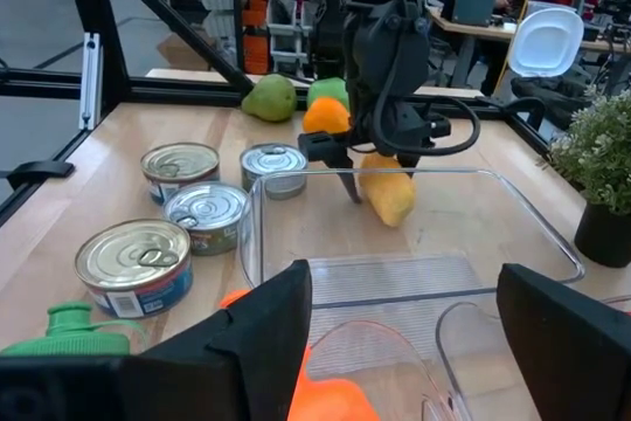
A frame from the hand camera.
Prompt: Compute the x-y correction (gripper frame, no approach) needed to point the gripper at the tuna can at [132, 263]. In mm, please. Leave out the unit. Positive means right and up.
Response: (-201, -90)

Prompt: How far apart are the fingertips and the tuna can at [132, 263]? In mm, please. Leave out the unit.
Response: 282

